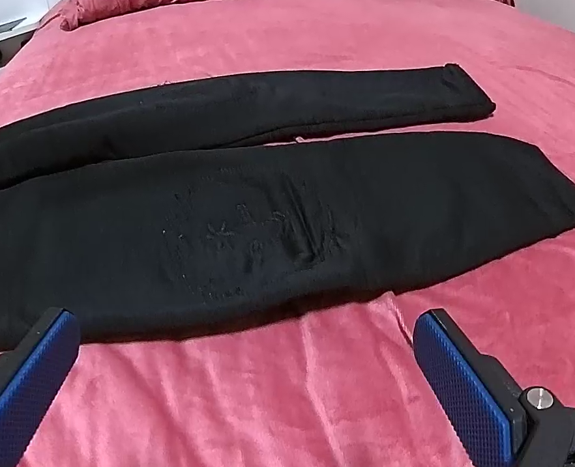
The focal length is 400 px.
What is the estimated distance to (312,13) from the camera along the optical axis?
0.876 metres

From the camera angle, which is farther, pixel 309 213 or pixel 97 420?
pixel 309 213

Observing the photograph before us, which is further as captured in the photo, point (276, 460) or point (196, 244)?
point (196, 244)

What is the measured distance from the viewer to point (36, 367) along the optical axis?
78mm

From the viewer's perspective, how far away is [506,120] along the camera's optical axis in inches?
18.96

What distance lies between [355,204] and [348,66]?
350mm

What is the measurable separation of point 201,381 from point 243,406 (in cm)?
3.3

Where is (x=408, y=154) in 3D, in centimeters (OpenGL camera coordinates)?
(12.6, 7.9, -39.8)

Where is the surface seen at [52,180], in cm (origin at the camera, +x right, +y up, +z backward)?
(-25.0, 5.2, -37.5)

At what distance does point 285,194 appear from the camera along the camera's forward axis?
35.8 cm

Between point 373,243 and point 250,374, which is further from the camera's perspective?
point 373,243

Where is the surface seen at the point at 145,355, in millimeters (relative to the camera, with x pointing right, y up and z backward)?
(-97, -87, -259)

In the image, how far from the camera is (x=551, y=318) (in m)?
0.266

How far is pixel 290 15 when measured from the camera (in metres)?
0.865

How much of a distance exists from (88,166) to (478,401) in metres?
0.414

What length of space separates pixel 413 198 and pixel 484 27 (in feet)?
2.608

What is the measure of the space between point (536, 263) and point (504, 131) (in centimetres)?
23.2

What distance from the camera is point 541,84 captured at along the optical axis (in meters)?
0.584

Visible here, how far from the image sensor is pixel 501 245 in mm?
316

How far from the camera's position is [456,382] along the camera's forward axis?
8.7cm

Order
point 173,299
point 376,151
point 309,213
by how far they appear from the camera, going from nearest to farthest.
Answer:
point 173,299
point 309,213
point 376,151

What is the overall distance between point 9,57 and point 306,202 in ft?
6.315

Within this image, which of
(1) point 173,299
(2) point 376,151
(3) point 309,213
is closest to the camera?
(1) point 173,299
